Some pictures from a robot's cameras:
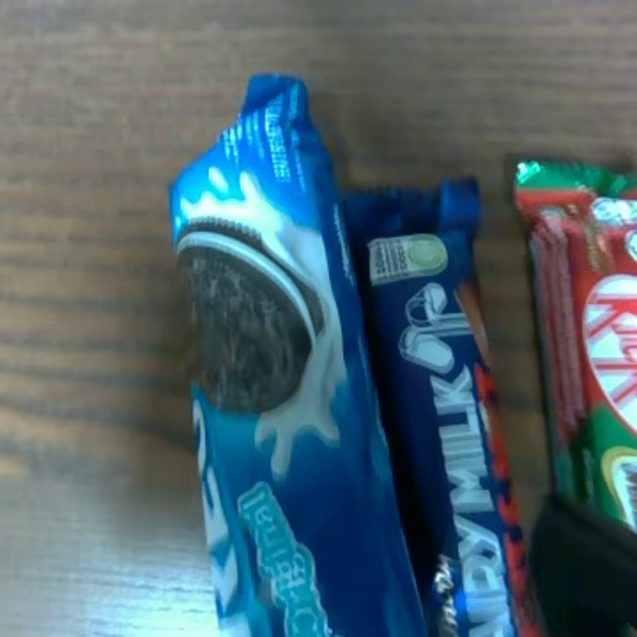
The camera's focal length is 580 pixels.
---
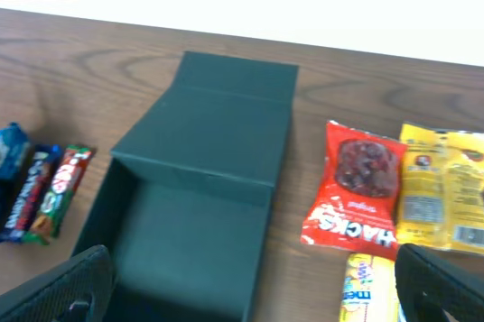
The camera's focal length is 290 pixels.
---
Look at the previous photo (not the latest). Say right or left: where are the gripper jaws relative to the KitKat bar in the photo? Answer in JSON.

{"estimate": "left"}

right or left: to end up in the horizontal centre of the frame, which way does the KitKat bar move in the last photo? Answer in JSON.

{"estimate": "right"}

